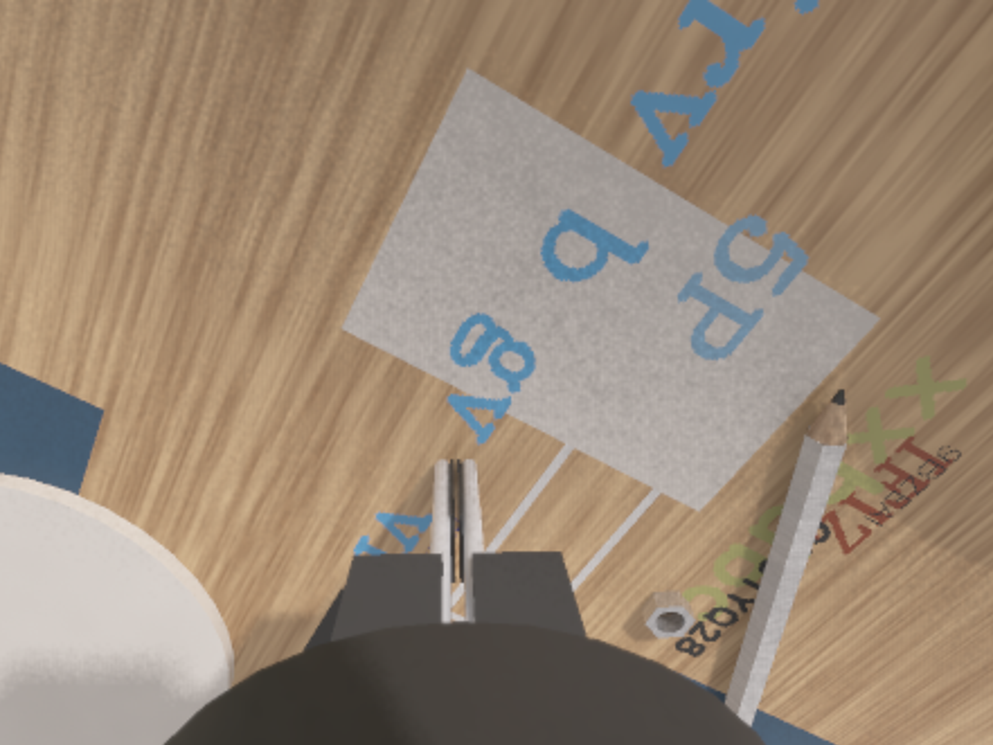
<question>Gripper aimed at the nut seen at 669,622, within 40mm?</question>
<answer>nope</answer>
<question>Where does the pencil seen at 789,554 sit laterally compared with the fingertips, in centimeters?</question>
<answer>right: 6.8cm</answer>
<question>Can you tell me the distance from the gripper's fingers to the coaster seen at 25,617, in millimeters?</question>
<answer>118mm</answer>
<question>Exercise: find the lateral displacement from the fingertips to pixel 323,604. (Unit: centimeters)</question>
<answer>left: 3.3cm</answer>
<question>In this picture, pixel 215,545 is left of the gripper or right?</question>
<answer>left</answer>
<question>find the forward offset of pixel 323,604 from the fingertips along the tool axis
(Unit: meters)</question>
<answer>0.013m</answer>
